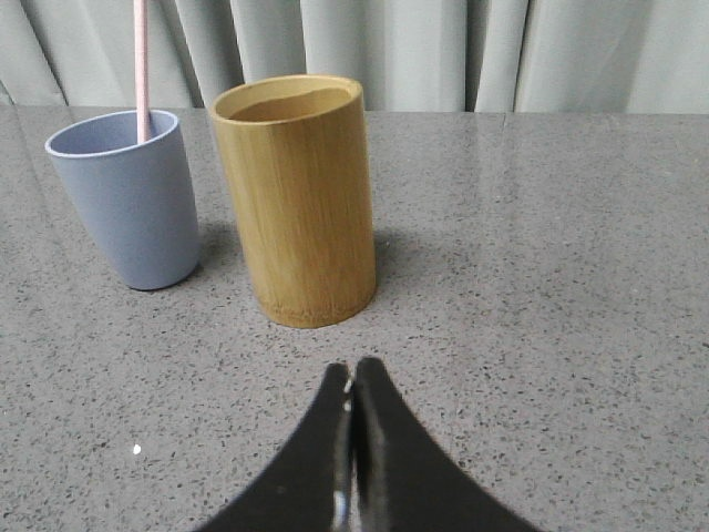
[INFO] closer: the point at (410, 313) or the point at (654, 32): the point at (410, 313)
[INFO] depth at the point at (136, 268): 36 centimetres
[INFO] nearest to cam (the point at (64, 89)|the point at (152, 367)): the point at (152, 367)
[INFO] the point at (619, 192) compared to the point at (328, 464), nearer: the point at (328, 464)
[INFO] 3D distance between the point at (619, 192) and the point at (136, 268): 37 centimetres
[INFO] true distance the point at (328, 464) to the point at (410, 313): 26 centimetres
